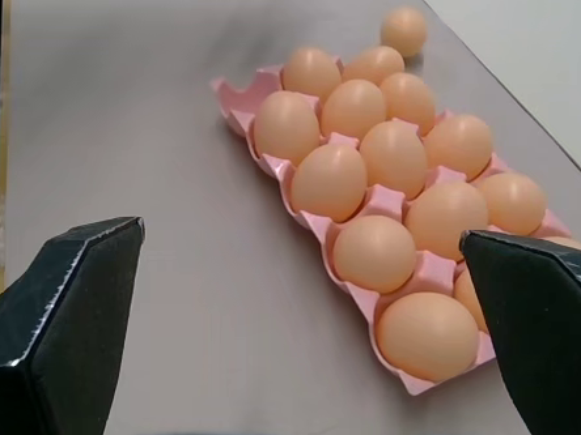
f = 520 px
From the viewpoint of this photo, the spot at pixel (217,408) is 8.9 in away.
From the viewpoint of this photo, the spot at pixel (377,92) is 12.8 in away.
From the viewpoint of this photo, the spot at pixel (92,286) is 2.8 in away.
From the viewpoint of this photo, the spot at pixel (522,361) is 3.3 in away.
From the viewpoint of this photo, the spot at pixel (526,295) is 3.3 in away.
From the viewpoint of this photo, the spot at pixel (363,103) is 12.4 in away.
